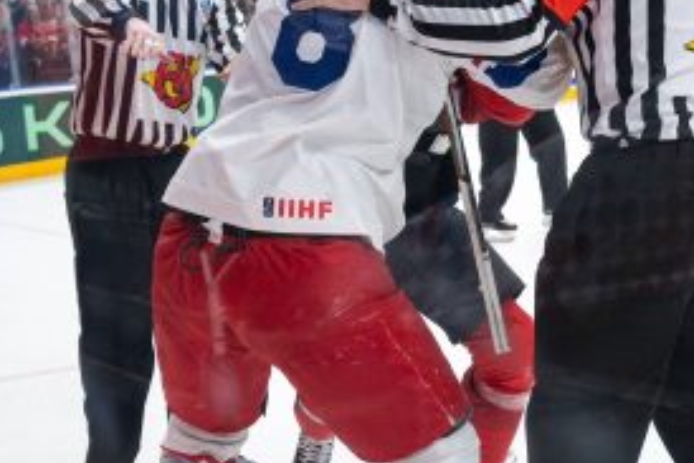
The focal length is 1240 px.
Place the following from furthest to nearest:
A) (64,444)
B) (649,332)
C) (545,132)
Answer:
(64,444) > (545,132) > (649,332)

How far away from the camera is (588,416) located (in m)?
1.32

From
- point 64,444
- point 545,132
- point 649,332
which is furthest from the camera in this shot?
point 64,444

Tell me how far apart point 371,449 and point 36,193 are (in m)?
2.25

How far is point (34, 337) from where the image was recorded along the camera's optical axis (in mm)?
2564

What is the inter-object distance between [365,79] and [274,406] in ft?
4.52

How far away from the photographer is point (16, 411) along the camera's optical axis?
223cm

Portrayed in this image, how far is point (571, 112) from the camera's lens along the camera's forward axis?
4.63 feet

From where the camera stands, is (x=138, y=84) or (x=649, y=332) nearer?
(x=649, y=332)

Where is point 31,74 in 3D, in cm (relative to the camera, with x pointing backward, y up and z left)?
(-254, 32, 65)

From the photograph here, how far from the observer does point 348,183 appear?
4.26 feet

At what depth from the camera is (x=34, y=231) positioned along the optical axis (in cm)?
326

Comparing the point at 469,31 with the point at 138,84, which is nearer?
the point at 469,31

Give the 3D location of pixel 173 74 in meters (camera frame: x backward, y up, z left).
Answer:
(-2.02, 0.26, 0.28)

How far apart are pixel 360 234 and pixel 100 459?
2.92 feet

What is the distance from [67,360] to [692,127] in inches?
60.1

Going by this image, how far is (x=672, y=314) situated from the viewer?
1.23m

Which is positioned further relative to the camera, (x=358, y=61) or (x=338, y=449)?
(x=338, y=449)

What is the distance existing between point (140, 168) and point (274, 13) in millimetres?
696

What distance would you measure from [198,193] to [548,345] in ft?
1.32

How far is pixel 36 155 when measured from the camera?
271 cm

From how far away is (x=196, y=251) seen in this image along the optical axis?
1.37m

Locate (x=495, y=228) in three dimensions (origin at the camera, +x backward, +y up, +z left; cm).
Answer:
(-196, 0, -23)
